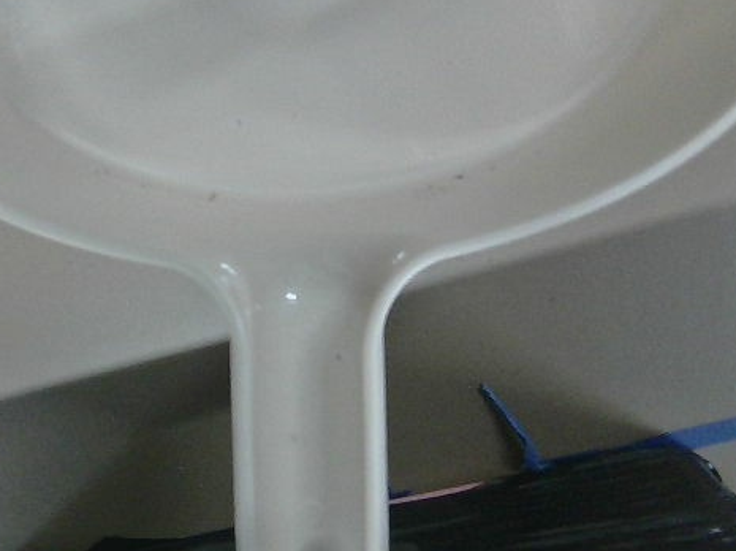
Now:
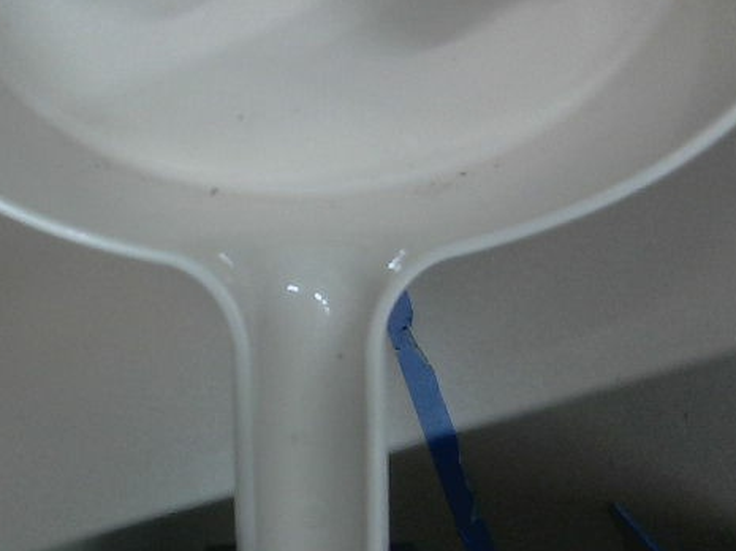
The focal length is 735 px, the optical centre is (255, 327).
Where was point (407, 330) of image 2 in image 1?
hidden
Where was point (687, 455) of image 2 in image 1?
[553, 338]
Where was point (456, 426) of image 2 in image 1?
hidden
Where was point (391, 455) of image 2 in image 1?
hidden
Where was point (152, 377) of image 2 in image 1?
[43, 243]
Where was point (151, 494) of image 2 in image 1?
[43, 362]
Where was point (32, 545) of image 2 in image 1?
out of view
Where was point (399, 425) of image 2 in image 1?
hidden
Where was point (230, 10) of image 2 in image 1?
out of view
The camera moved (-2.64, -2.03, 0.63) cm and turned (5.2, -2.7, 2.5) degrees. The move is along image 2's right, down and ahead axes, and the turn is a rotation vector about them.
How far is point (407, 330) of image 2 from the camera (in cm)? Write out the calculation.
In image 1: hidden, so can't triangulate
Estimated depth ≈ 23.5 cm
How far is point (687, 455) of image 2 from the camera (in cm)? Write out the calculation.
In image 1: (553, 338)
Lens distortion: small
Without the rotation = (553, 338) rotated by (-5.2, 2.7, -2.5) degrees = (597, 392)
Disparity in x = 597 - 687 = -90 px
Pixels from centre = 597 - 255 = 342 px
Depth = (focal length * move right - pixels from centre * move ahead) / disparity = (735 * (-2.64) - 342 * 0.63) / (-90) = (-1940.4 - 215.46) / (-90) = -2155.86 / (-90) = 24.0 cm
